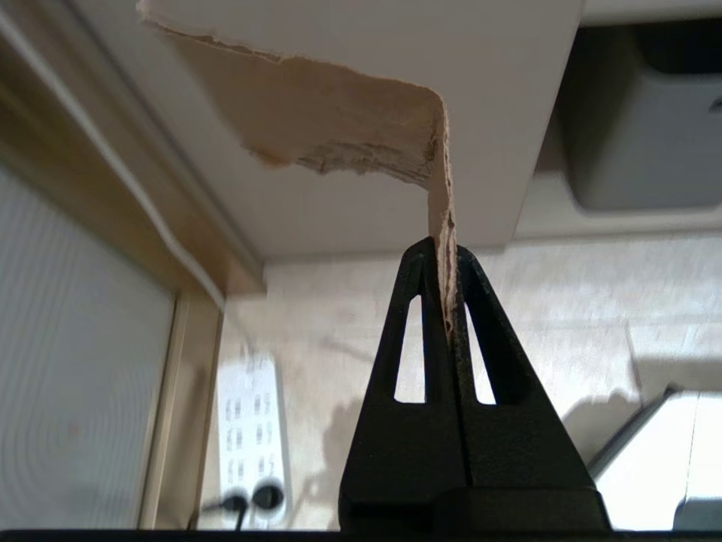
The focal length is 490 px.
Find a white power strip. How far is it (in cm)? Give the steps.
Pixel: (247, 382)
Endpoints: (219, 446), (283, 439)
Span in pixels = √((283 − 219)² + (446 − 439)²) = 64 px
Actual span ≈ 9.3 cm
Depth = focal length × actual span ÷ span in pixels = 490 × 9.3 ÷ 64 = 71.2 cm
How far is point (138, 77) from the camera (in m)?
0.455
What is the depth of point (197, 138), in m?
0.536
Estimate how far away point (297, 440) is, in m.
0.731
